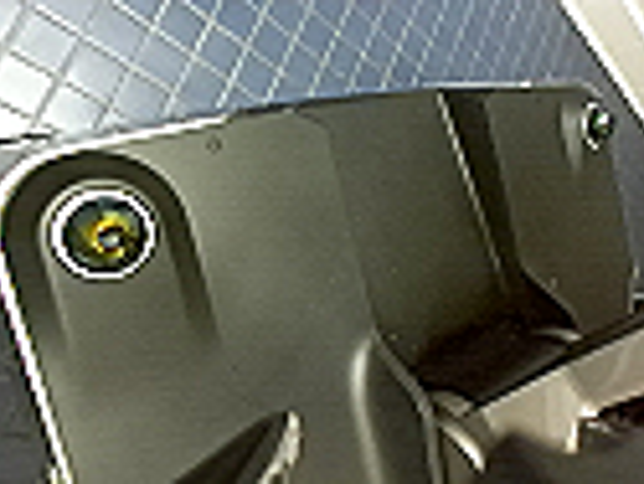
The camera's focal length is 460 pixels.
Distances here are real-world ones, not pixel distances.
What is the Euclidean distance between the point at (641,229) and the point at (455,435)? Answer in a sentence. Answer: The vector from the point at (641,229) to the point at (455,435) has a length of 110.0 cm.
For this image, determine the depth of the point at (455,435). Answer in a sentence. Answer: Relative to the camera, the point at (455,435) sits at a depth of 33.9 cm.
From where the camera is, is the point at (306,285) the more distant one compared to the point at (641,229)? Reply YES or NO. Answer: NO
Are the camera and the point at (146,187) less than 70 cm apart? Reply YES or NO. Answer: YES
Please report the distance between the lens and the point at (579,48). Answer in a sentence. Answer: The distance between the camera and the point at (579,48) comes out to 95.1 cm.
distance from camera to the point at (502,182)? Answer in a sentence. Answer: The range from the camera to the point at (502,182) is 47.6 cm.
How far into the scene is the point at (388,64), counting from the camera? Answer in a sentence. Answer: The distance from the camera to the point at (388,64) is 71.9 cm.
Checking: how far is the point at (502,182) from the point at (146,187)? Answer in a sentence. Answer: From the point at (502,182) to the point at (146,187) it is 34.8 cm.
